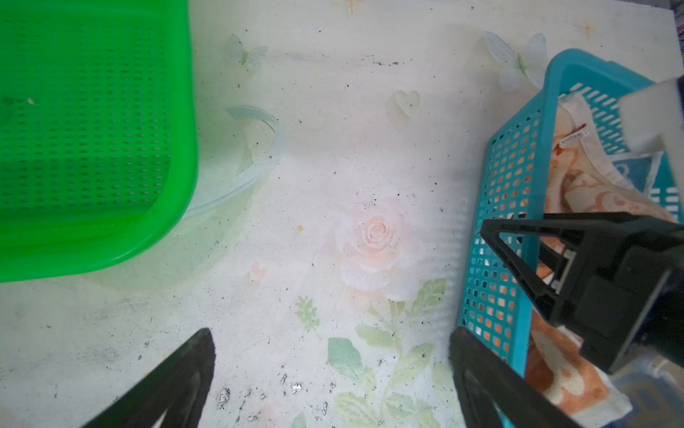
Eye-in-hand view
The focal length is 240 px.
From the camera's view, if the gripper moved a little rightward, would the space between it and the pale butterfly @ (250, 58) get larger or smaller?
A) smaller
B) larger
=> B) larger
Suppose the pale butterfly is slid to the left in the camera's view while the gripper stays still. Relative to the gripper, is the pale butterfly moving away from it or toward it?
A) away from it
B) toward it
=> A) away from it
